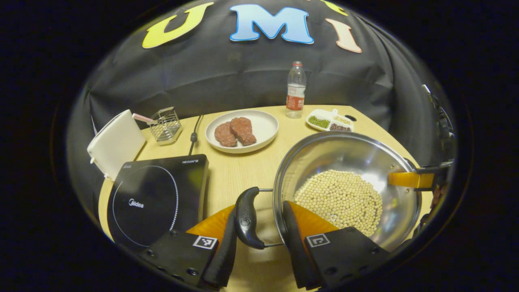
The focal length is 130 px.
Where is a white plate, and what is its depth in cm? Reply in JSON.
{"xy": [263, 121], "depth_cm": 42.4}
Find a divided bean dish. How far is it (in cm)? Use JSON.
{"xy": [330, 121], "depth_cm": 40.2}
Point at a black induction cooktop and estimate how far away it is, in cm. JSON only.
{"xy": [158, 198], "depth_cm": 15.4}
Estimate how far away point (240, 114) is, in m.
0.444
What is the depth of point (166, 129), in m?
0.349
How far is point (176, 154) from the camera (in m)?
0.329
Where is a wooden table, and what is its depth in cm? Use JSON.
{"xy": [243, 170], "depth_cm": 28.0}
